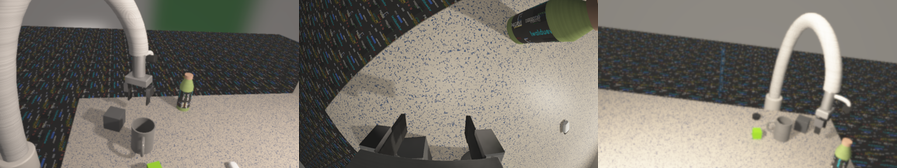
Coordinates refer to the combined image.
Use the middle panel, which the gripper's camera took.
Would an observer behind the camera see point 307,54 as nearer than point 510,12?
No

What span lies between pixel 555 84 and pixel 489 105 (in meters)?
0.161

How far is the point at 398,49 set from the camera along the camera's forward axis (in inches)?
6.74

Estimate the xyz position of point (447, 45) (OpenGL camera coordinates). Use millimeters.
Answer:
(-2, 55, -175)

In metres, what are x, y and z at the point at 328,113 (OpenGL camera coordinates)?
(-0.256, -0.062, -0.182)

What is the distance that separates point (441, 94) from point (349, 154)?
1.850 meters

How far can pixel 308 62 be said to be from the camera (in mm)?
848

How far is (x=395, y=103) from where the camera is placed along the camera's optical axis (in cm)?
18.8

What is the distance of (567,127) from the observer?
0.222 meters

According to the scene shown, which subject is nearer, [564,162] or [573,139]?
[573,139]

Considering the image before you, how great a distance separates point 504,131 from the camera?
0.709 ft

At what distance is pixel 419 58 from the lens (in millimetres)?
177

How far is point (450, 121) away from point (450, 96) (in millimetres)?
43

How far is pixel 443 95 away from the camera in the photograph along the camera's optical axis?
0.191m

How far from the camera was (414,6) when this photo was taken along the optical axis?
873 mm

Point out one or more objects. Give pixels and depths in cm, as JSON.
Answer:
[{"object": "bottle", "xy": [554, 22], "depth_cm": 8.2}, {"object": "cube", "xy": [415, 148], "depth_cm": 17.2}, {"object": "plug", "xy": [566, 127], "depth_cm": 22.1}]

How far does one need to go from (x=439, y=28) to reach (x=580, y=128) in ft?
1.792

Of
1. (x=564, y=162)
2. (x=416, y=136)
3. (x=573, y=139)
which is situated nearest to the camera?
(x=416, y=136)
